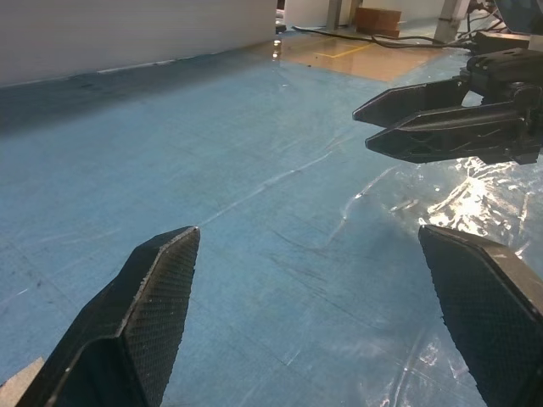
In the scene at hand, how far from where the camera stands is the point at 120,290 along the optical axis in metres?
0.067

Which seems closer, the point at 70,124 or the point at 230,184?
the point at 230,184

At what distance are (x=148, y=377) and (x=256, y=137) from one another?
0.980 feet

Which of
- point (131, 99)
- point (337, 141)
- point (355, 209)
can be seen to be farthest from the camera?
point (131, 99)

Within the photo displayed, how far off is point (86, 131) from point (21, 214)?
14.6 cm

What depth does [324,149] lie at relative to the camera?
1.073 feet

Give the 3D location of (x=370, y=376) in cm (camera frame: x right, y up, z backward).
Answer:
(4.1, -7.3, -14.3)

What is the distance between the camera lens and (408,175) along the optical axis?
0.292 meters

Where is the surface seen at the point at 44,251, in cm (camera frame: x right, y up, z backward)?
(-13.8, -2.6, -19.9)

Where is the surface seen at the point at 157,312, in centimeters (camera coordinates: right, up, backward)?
(-2.5, -2.3, -7.2)

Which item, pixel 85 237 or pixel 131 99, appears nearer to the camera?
pixel 85 237

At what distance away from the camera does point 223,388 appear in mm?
136

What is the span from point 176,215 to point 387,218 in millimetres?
148

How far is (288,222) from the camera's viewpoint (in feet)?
0.748

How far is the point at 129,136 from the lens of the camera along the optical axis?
33.9 cm

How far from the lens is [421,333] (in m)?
0.161

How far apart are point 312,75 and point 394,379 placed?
1.708ft

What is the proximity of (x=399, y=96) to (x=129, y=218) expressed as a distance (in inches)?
7.95

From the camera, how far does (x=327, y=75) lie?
577 mm

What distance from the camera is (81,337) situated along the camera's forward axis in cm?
5.8

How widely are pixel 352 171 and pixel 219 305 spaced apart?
17.6 centimetres

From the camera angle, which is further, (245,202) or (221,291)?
(245,202)

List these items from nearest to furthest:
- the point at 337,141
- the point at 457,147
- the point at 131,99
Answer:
the point at 457,147 < the point at 337,141 < the point at 131,99
